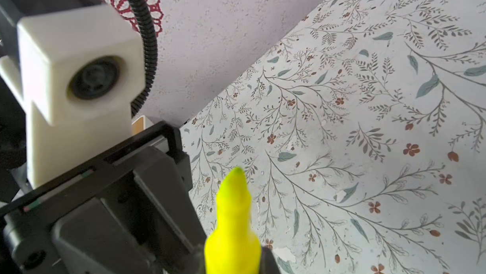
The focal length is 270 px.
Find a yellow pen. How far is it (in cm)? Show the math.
Location: (231, 248)
Opposite edges: (205, 261), (259, 261)
Apparent span = 259 − 205 = 54 px
True span ≈ 1.5 cm
Depth = focal length × true span / apparent span = 270 × 1.5 / 54 = 7.5 cm
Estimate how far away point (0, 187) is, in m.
0.184
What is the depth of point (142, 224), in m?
0.134
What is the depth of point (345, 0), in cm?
57.7
